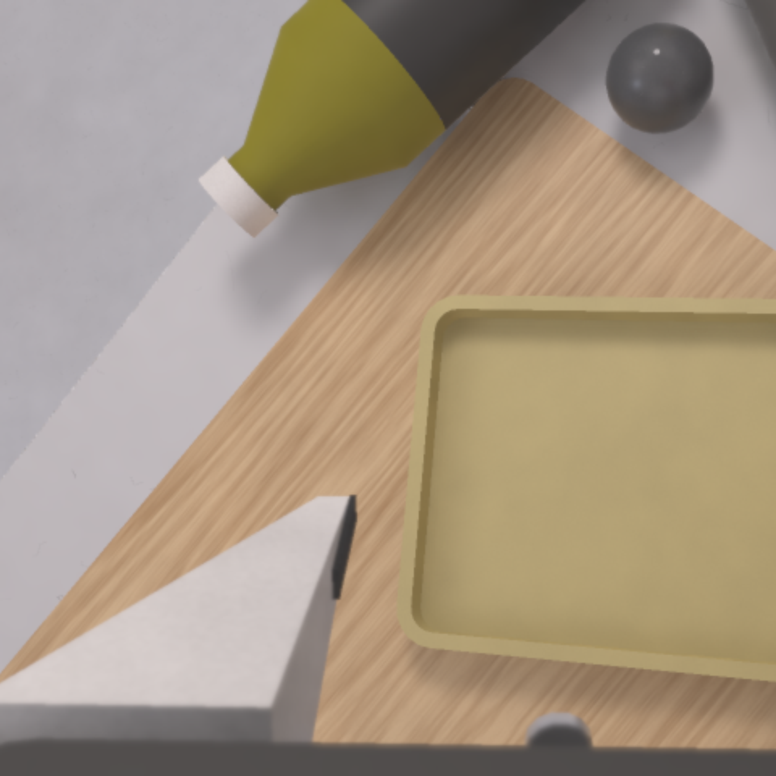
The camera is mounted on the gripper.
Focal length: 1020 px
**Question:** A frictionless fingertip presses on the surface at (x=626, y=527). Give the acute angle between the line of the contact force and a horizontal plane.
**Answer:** ~90 deg

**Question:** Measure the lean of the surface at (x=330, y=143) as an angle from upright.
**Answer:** ~33 deg

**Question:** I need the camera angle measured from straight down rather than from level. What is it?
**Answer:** ~21 deg

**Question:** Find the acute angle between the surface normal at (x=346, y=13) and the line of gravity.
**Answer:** ~4 deg

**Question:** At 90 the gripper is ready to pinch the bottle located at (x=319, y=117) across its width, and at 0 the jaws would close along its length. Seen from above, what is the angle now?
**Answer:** ~42 deg

